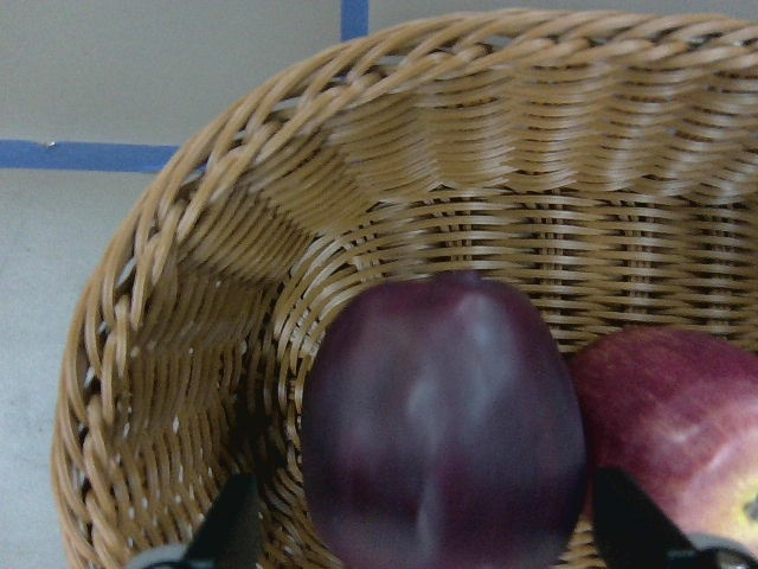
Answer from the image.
Give the vertical distance between the gripper's pointing direction and the maroon apple at x=444, y=415 in the hand-mounted camera view. A rough figure will do. Tell me briefly.
=> Target offset 28 millimetres up.
Euclidean distance, fingertips → the red apple at x=675, y=427? A rough figure will do. Tell me briefly.
=> Distance is 71 millimetres.
what's the side-to-side gap from the fingers to the maroon apple at x=444, y=415
A rough figure will do. Tell me briefly.
=> That's 4 millimetres to the right.
